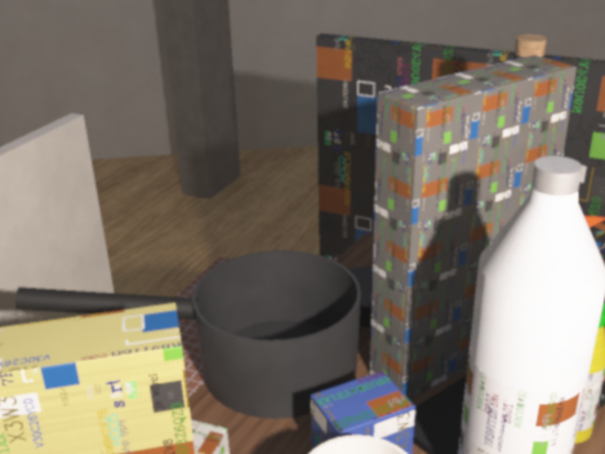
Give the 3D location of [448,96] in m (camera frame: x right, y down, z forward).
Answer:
(0.122, -0.110, 0.640)

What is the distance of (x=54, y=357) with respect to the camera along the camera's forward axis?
0.49 metres

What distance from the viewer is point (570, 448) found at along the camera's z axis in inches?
22.92

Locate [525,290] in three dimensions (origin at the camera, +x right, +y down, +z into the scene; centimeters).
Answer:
(14.9, 4.3, 50.5)

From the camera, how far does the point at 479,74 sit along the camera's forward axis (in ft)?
2.27

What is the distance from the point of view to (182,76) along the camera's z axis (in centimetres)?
289.4

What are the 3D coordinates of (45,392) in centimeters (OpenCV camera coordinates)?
(-16.7, 10.8, 49.5)

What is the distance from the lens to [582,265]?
19.80 inches

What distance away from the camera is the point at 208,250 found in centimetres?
273.1

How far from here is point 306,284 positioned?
855 millimetres

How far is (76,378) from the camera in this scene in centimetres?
49.5

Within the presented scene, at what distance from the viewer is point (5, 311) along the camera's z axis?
970 mm
